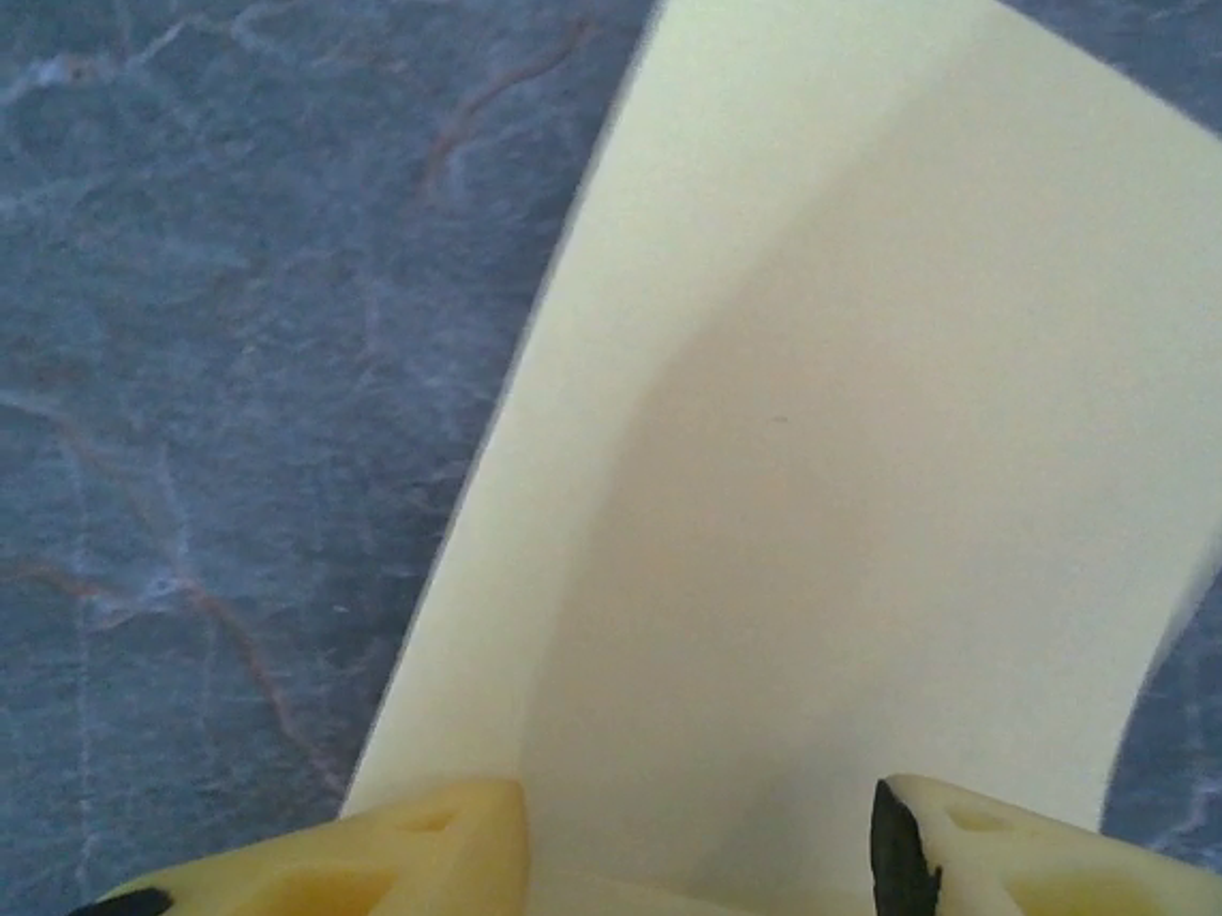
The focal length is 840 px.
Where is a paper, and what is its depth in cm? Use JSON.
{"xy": [929, 354], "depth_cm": 10.9}
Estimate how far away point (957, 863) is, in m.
0.070
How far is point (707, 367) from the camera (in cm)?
10.2
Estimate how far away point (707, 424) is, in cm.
10.1
